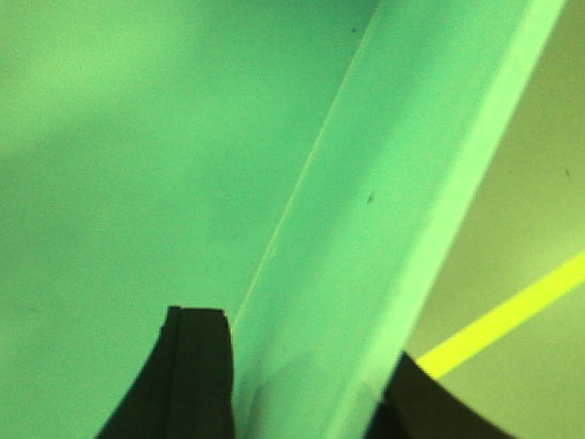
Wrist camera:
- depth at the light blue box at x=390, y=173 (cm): 10.8
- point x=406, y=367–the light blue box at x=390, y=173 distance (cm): 3.8
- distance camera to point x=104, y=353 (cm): 17.7
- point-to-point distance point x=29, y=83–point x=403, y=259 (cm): 14.3
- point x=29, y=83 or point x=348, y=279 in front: point x=348, y=279
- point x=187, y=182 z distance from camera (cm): 17.7
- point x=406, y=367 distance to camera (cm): 9.1
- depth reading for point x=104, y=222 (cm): 17.4
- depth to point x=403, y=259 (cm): 8.8
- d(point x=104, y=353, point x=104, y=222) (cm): 4.4
